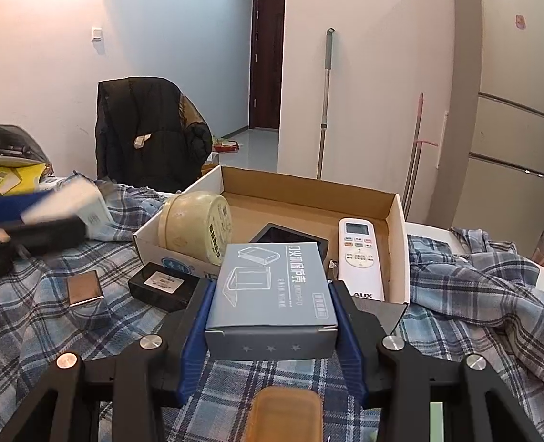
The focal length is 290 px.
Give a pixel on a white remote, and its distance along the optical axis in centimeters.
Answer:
[358, 258], 27.0 centimeters

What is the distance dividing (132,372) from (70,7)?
2124mm

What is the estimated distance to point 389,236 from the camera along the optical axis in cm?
32.0

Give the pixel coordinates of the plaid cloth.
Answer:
(484, 322)

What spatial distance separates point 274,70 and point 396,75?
9.846 feet

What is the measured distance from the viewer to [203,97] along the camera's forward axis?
302.6 centimetres

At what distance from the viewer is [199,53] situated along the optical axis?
269.3cm

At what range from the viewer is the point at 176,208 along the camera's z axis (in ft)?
0.791

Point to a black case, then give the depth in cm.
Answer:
[162, 284], 22.9 cm

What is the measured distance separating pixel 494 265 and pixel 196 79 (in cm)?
317.8

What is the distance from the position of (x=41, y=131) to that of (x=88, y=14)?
2.802ft

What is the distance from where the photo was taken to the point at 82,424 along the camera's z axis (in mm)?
49

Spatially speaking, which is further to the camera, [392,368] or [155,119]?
[155,119]

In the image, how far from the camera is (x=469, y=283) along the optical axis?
0.729ft

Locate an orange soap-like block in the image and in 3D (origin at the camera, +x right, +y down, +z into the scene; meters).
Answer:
[284,441], at (0.007, 0.116, 0.122)

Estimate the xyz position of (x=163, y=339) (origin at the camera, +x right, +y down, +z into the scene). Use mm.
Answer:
(-32, 35, 77)

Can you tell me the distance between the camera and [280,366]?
0.616ft

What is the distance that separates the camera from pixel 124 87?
1235 millimetres

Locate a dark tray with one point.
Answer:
(289, 236)

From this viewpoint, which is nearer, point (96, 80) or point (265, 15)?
point (96, 80)

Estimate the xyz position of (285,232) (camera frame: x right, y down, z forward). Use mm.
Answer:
(14, 12, 303)

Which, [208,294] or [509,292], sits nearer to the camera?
[208,294]

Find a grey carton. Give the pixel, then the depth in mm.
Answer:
[272,298], 108 mm
